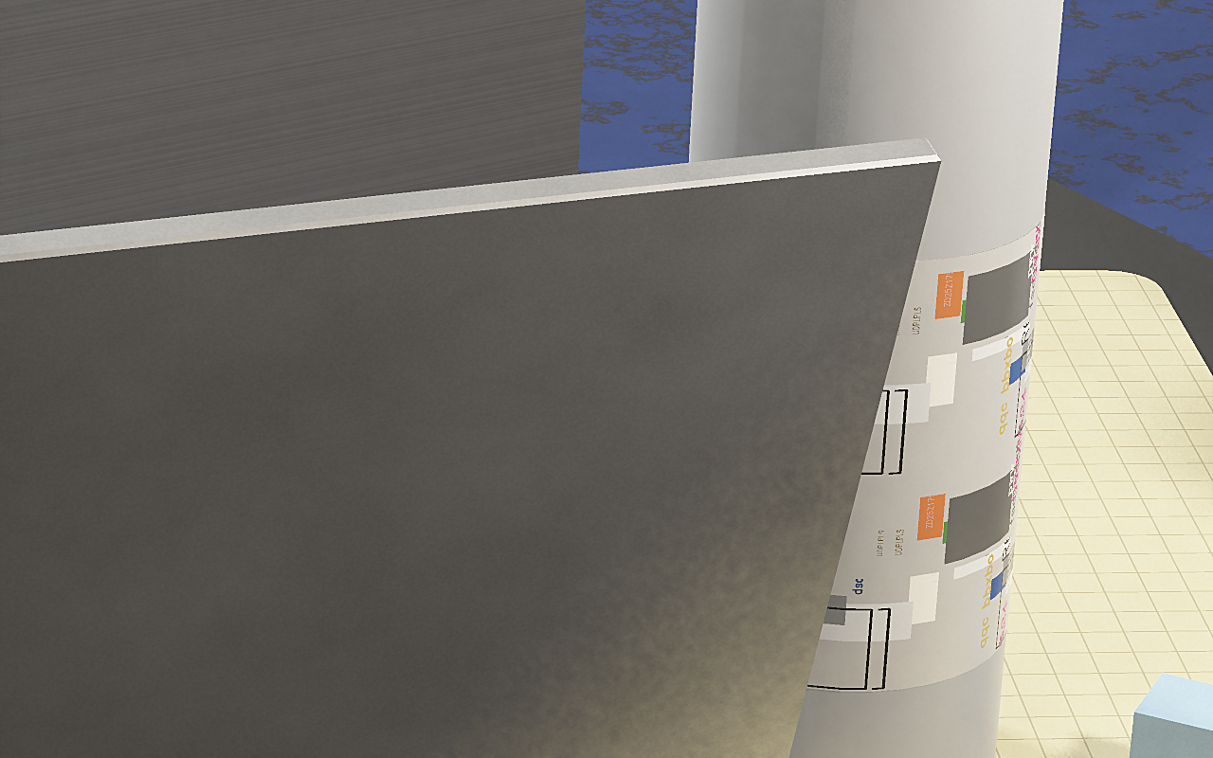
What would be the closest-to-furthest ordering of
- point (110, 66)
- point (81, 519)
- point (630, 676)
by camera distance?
point (81, 519), point (630, 676), point (110, 66)

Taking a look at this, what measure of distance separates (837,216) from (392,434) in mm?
106

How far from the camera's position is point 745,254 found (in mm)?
948

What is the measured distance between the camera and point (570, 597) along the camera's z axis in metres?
1.000

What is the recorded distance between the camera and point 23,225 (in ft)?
5.478

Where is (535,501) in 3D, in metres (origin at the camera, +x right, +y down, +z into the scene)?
(-0.015, 0.027, 0.976)

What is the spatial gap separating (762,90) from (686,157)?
2.875 metres

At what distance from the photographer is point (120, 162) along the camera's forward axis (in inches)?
66.35

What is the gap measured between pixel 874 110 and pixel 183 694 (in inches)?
8.40

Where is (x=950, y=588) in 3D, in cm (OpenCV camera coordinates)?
(8.5, 5.2, 109.8)

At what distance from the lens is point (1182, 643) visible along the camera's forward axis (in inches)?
48.09

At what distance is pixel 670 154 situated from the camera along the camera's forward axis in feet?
12.877

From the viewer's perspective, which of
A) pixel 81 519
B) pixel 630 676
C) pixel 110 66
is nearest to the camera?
pixel 81 519

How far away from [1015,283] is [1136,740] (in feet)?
0.438

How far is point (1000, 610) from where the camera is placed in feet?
3.674

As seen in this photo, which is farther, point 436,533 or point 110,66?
point 110,66

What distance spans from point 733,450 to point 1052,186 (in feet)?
1.890

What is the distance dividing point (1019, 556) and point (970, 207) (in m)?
0.233

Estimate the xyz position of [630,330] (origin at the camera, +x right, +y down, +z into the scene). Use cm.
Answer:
(0.5, -1.0, 95.1)

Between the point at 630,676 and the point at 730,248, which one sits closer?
the point at 730,248

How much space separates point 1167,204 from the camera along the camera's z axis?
386.9cm

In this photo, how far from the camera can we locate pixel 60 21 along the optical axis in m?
1.647
